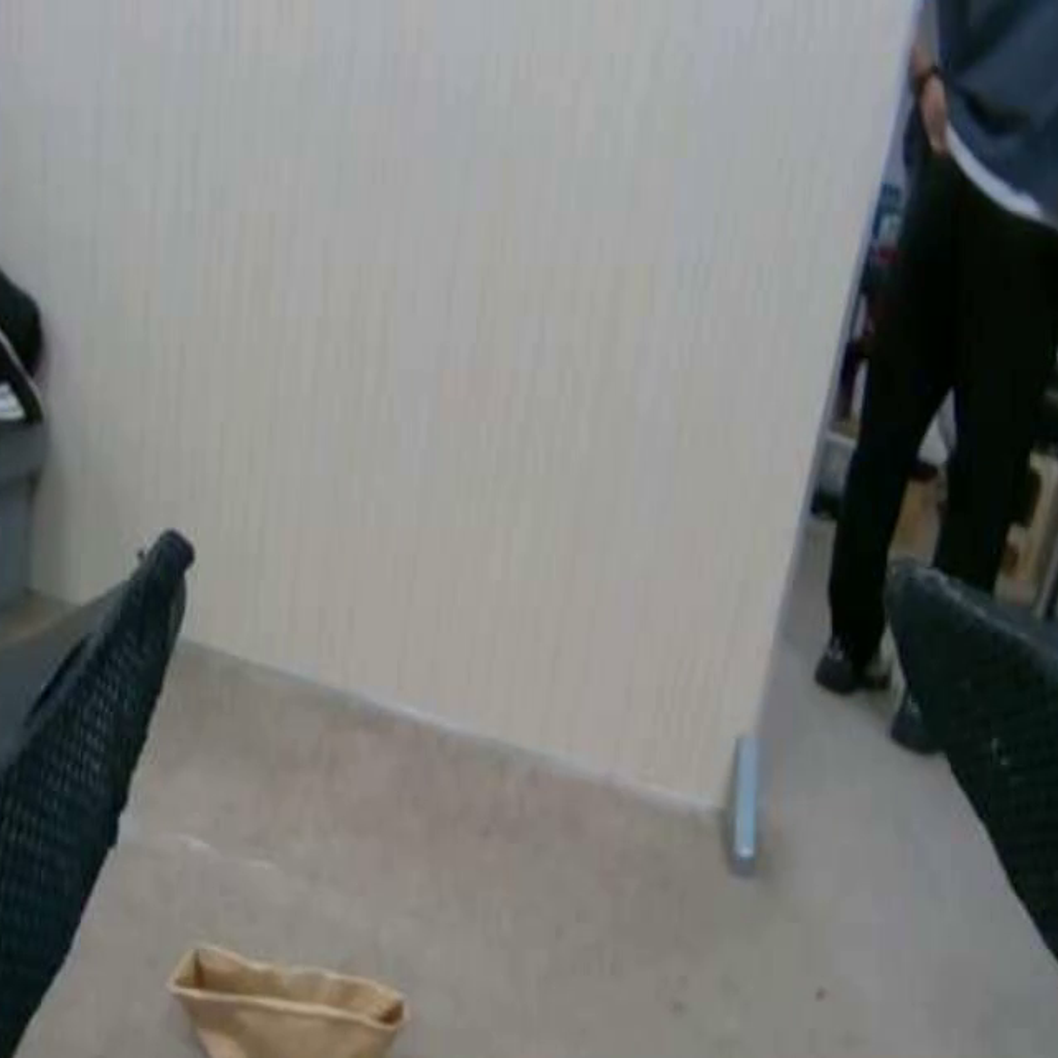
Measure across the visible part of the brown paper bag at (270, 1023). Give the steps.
Physical size ≈ 18.2 cm
Edges: (181, 1004), (387, 1049)
Size in the image = √((387 - 181)² + (1049 - 1004)²) = 211 px
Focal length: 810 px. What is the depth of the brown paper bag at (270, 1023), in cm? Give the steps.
Depth = focal length × physical size / size in the image = 810 × 18.2 / 211 = 69.9 cm
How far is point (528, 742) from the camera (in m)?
1.323
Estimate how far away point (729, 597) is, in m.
1.236
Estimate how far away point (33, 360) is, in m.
1.285
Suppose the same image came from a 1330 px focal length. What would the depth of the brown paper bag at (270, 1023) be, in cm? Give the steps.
Depth = focal length × physical size / size in the image = 1330 × 18.2 / 211 = 114.7 cm
